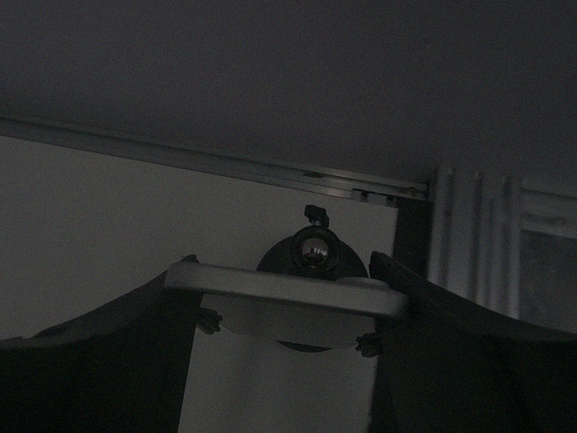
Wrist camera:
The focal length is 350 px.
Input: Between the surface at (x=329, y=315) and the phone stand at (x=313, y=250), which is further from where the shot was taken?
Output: The phone stand at (x=313, y=250)
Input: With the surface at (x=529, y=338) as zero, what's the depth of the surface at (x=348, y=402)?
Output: 10.5 in
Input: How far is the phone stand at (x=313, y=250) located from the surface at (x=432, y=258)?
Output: 9.1 in
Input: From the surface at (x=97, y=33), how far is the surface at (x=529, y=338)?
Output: 14.9 in
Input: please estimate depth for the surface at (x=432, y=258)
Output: 14.2 in
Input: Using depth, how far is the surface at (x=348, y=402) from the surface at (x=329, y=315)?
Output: 10.5 in
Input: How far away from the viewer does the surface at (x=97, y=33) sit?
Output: 12.2 in
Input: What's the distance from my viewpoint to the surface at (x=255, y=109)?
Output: 14.4 in
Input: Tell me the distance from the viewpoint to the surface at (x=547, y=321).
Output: 13.2 in
